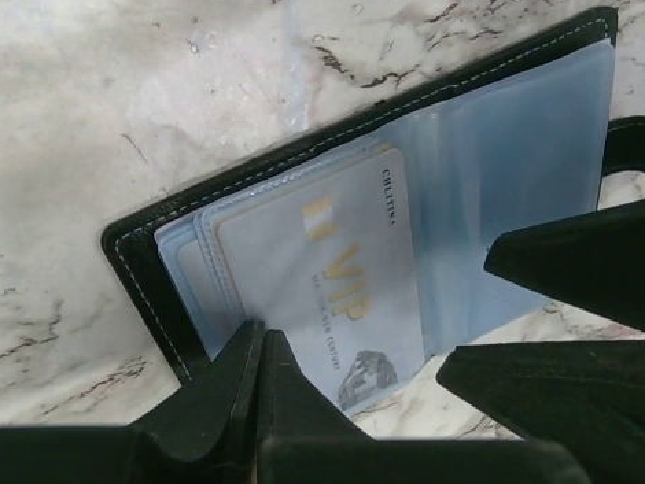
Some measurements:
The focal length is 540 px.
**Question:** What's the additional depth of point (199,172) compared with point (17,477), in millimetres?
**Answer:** 103

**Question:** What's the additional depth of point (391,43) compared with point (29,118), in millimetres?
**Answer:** 32

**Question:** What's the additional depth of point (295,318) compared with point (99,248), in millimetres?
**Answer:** 27

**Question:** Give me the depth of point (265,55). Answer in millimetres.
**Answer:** 127

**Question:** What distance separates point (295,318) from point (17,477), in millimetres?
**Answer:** 127

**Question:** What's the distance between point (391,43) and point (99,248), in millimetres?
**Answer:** 90

